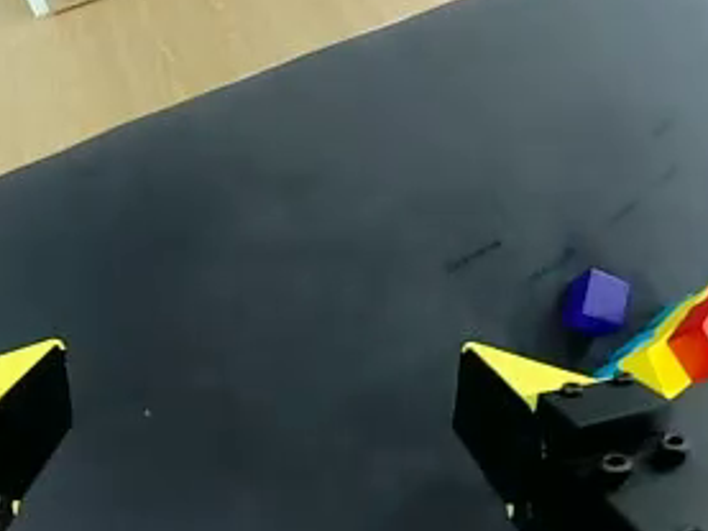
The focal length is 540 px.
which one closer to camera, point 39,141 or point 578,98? point 578,98
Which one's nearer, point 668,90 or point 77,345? point 77,345
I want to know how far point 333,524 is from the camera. 283 mm
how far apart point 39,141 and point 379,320 1094 mm
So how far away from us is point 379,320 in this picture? 320 mm
